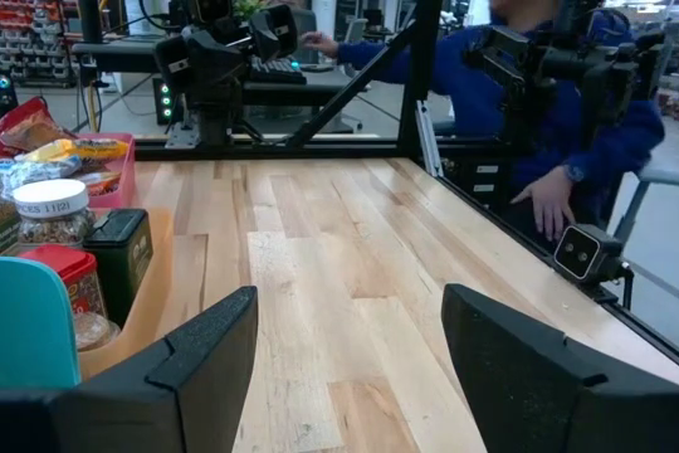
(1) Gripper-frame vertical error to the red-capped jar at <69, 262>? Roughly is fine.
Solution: Go 5cm down.
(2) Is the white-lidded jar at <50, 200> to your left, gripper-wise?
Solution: yes
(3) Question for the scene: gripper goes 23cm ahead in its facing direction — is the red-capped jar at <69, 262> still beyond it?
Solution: no
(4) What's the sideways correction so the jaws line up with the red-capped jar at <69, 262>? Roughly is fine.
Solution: About 16cm to the left, I think.
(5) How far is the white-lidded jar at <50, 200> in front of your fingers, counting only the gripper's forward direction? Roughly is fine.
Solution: 17cm in the pointing direction.
